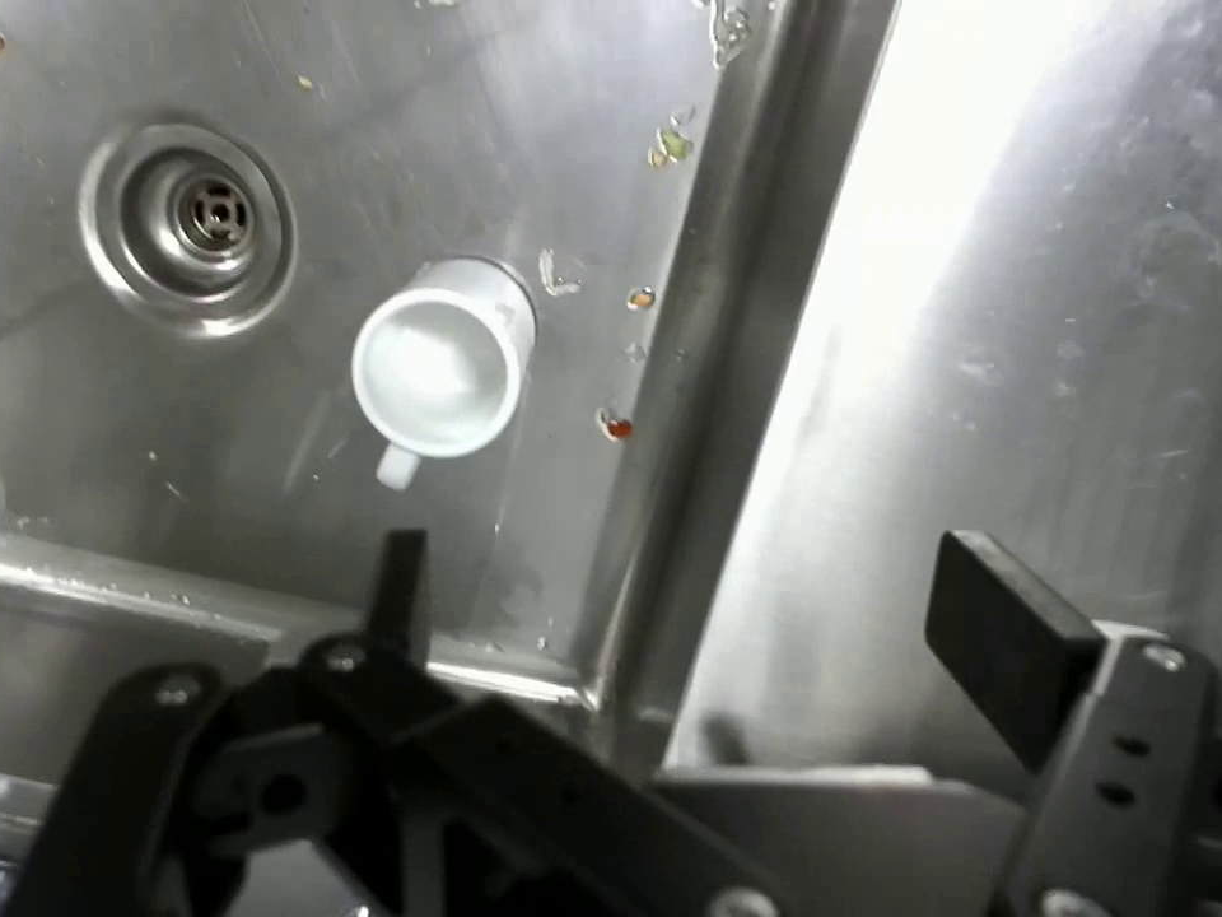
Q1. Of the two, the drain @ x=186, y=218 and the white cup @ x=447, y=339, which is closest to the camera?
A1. white cup

